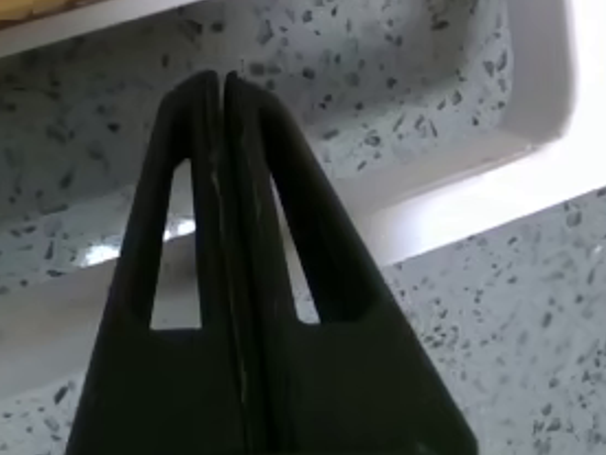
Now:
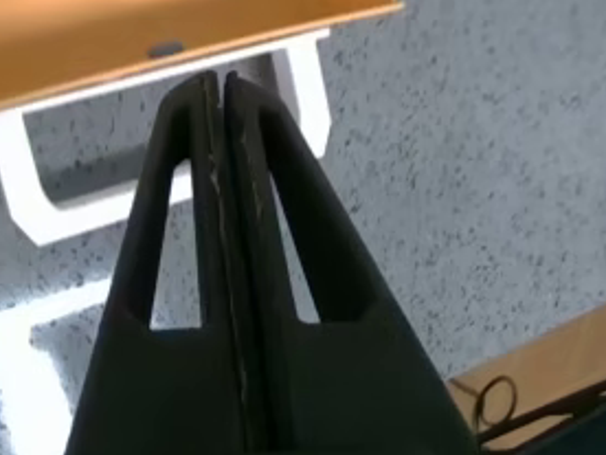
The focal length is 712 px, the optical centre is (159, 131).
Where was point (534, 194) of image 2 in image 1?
out of view
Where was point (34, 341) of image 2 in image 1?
out of view
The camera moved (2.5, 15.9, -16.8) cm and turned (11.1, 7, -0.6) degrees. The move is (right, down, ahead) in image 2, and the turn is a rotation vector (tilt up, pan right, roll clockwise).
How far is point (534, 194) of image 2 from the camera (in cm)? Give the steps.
In image 1: out of view, so can't triangulate
Depth ≈ 40.3 cm
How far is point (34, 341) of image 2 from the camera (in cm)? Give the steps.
In image 1: out of view, so can't triangulate
Depth ≈ 30.9 cm
